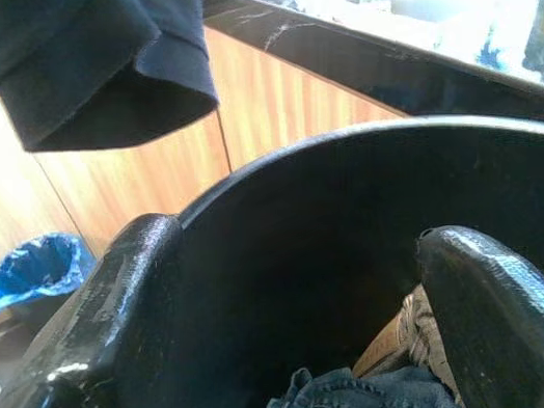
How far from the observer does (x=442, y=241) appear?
9.2 cm

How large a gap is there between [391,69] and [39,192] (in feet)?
2.951

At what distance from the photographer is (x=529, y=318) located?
0.211 feet

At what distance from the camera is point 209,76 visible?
24.5 centimetres

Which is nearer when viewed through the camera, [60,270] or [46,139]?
[46,139]

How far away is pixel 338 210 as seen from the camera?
0.311m

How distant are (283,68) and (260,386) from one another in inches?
26.04

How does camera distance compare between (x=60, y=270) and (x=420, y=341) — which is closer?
(x=420, y=341)

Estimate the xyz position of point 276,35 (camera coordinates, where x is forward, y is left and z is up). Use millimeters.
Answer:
(811, -9, 324)

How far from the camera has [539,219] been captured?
0.281m

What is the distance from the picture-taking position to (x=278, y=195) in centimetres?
28.0

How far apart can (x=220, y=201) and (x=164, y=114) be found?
0.060m

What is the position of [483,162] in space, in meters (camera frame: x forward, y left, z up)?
(0.278, -0.138, 0.027)

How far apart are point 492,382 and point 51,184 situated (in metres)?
1.160

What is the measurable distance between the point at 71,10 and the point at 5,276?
1.133 meters

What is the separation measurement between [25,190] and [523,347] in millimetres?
1171

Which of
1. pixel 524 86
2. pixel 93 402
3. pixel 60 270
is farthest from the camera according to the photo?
pixel 60 270

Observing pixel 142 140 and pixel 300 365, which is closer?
pixel 142 140

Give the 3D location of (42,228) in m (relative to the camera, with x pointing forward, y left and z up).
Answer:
(1.113, 0.611, -0.066)

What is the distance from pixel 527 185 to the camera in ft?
0.896

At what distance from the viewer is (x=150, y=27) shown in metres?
0.177

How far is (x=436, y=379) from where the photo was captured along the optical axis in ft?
1.031

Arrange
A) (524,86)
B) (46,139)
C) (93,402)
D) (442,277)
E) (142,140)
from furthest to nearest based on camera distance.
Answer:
(524,86), (142,140), (46,139), (442,277), (93,402)
